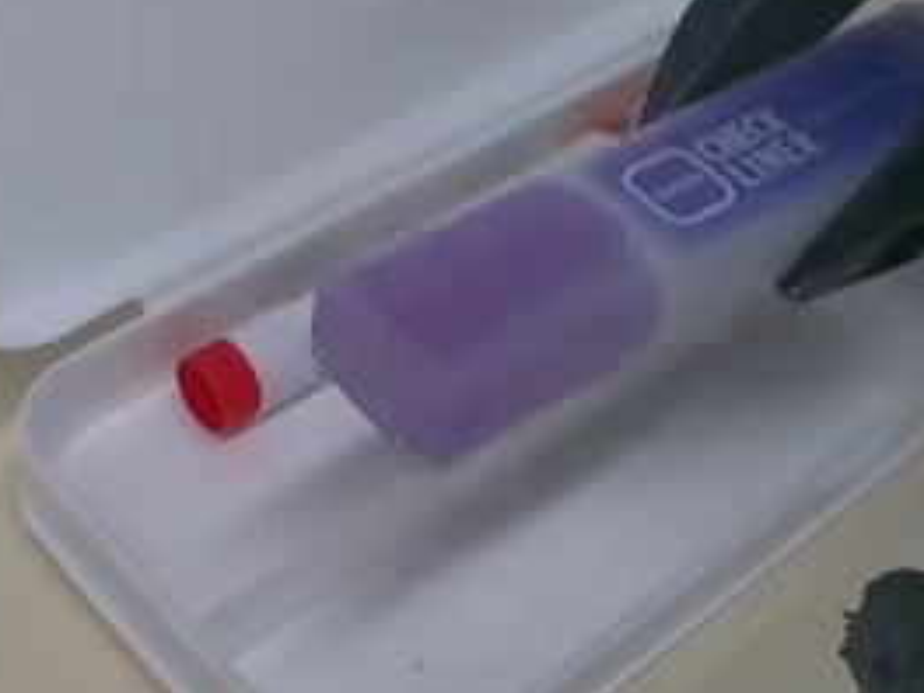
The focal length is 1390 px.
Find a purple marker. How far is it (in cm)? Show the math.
Location: (638, 250)
Endpoints: (553, 165), (642, 360)
Size in pixels = sqrt((642 - 553)^2 + (360 - 165)^2) = 214 px
True size: about 2.6 cm
Distance from the camera = focal length * true size / size in pixels = 1390 * 2.6 / 214 = 16.9 cm
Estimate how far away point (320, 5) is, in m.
0.215
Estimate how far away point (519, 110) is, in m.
0.245
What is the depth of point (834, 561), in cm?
21.2
